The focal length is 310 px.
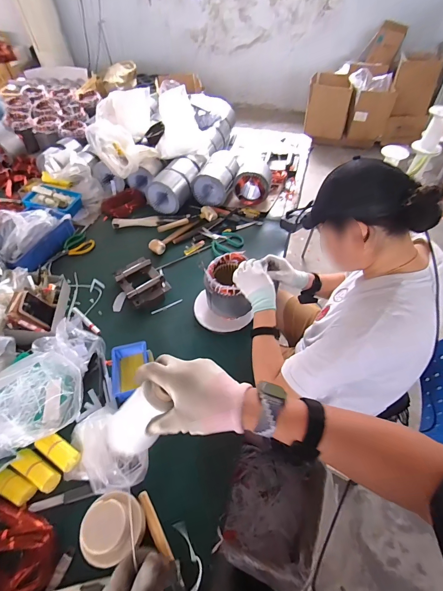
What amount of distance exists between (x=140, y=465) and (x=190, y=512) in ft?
0.499

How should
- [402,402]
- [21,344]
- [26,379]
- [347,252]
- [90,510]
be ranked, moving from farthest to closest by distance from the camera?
1. [402,402]
2. [21,344]
3. [26,379]
4. [347,252]
5. [90,510]

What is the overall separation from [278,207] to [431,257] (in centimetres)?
85.0

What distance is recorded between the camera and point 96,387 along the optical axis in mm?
860

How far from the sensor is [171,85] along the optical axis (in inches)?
54.99

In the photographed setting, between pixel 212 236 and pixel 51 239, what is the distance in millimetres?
627

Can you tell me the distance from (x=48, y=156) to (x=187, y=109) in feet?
2.239

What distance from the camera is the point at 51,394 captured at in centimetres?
75.7

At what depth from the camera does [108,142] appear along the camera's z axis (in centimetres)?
129.0

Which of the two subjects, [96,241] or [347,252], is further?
[96,241]

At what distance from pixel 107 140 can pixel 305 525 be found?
5.516 ft

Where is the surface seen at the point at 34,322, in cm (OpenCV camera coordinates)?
(-54.6, 7.8, 89.2)

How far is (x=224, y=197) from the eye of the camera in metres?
1.341

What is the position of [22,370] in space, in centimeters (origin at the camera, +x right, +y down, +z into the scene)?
(-49.9, 18.7, 76.4)

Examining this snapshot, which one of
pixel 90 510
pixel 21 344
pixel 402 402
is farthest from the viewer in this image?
pixel 402 402

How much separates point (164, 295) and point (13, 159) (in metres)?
1.219

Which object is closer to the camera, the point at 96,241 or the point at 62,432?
the point at 62,432

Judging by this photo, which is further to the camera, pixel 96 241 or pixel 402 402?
pixel 96 241

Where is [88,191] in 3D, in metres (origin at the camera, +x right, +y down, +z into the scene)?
(-0.622, -0.485, 1.429)

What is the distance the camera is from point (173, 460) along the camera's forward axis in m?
0.727

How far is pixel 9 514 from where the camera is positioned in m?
0.670

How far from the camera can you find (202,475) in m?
0.720

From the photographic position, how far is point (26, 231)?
112.3 cm
